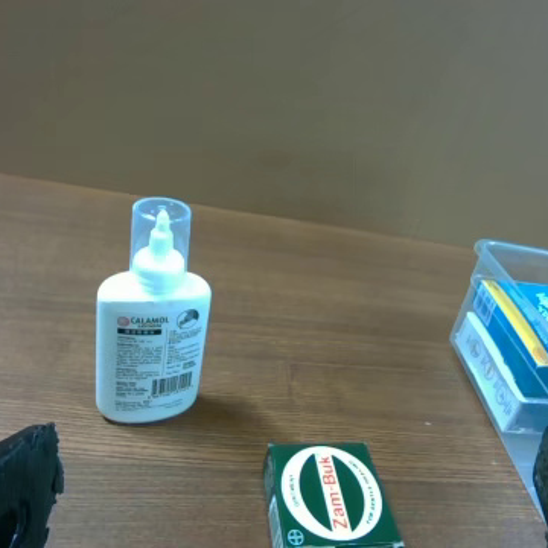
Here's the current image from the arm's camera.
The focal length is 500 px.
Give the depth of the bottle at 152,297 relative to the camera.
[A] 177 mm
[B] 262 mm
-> B
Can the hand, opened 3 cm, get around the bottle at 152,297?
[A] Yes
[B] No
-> B
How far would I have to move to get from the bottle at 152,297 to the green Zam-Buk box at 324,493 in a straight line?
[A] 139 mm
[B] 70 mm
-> A
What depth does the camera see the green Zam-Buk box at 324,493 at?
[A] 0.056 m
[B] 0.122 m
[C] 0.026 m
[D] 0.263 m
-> D
